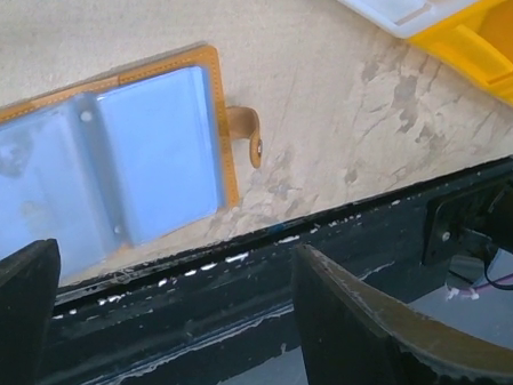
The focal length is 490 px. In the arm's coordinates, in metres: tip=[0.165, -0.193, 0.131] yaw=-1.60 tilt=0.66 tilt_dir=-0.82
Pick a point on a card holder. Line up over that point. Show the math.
Card holder: at (93, 167)
Going straight down, the gripper lands at: (66, 140)
Gap right in the picture ≈ 0.012 m
Gap up in the picture ≈ -0.017 m
Picture right, in the arm's axes = (cos(yaw), sin(yaw)) = (cos(-1.60), sin(-1.60)) = (-0.029, -1.000)
Picture up, in the arm's axes = (-sin(yaw), cos(yaw)) = (1.000, -0.029)
Move = gap right * picture right + gap up * picture up = 0.012 * (-0.029, -1.000) + (-0.017) * (1.000, -0.029) = (-0.017, -0.012) m
Goal = tip + move = (0.165, -0.193) + (-0.017, -0.012) = (0.148, -0.205) m
Distance to move = sqrt((-0.017)^2 + (-0.012)^2) = 0.021 m
Lined up to begin with (within 0.02 m)? 0.021 >= 0.02, so no
